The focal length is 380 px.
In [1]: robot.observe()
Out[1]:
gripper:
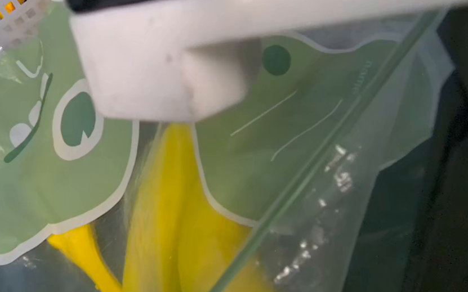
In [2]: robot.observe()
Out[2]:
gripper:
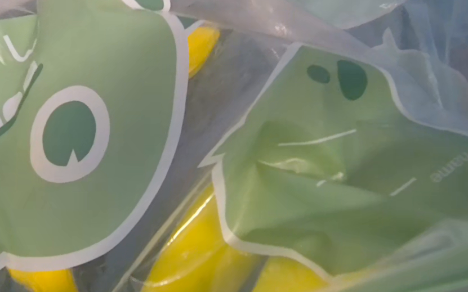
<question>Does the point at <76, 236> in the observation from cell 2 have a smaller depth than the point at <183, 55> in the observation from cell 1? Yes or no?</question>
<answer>no</answer>
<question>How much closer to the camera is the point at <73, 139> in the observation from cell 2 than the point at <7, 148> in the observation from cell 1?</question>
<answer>3.8 centimetres</answer>
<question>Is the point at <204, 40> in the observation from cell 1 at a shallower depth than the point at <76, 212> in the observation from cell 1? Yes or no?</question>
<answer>yes</answer>
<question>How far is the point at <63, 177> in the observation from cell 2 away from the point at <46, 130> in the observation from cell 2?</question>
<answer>2.3 centimetres</answer>
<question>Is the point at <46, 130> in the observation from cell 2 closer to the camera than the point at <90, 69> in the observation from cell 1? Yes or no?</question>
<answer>no</answer>
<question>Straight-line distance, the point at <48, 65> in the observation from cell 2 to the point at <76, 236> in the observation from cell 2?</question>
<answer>7.7 centimetres</answer>
